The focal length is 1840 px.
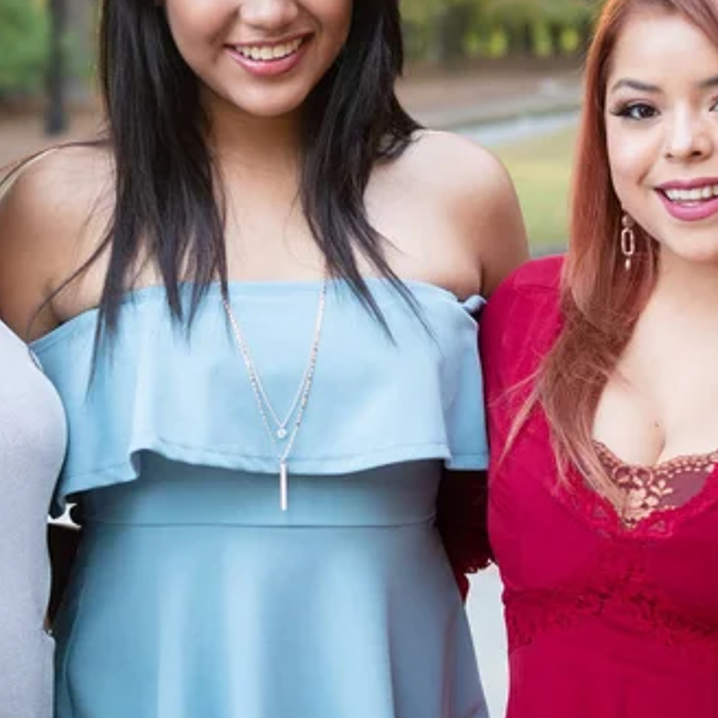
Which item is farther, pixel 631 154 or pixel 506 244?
pixel 506 244

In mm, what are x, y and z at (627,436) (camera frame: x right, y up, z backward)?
(343, -99, -2392)

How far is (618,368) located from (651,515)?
0.27m

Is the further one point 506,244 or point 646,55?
point 506,244

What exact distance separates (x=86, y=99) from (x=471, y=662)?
103 feet

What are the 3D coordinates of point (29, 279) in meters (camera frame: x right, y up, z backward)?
(-0.50, 0.12, -2.77)

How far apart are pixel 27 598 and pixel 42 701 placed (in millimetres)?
151

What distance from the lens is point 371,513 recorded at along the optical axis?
2.65 m

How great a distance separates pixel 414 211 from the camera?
2.84 meters

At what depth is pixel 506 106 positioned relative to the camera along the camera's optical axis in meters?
30.6

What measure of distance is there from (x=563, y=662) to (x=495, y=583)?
430cm

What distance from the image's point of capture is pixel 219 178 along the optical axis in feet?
9.30

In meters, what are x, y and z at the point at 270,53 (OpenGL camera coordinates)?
(-0.13, 0.45, -2.67)

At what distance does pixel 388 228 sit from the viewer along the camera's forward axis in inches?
110

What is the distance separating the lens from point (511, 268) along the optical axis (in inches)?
117

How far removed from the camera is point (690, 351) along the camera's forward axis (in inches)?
97.1

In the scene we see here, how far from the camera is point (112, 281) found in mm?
2686

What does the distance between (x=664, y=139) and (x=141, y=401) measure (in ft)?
2.64

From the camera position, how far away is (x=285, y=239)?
2.78 metres

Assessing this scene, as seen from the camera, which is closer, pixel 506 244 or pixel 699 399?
pixel 699 399

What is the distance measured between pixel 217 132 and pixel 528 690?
1.01 metres
